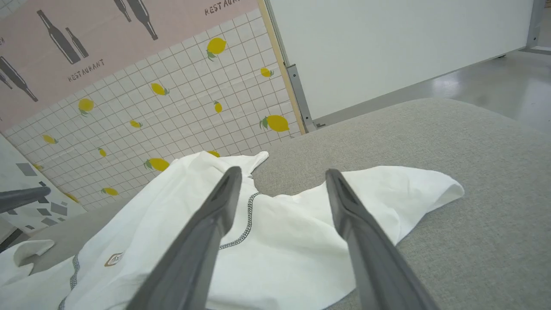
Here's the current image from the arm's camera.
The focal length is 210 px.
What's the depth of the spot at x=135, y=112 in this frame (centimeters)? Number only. 86.7
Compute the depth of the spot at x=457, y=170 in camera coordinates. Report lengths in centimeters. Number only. 22.2
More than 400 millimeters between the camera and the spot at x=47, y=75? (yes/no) yes
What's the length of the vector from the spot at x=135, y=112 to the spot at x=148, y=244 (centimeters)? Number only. 77.4
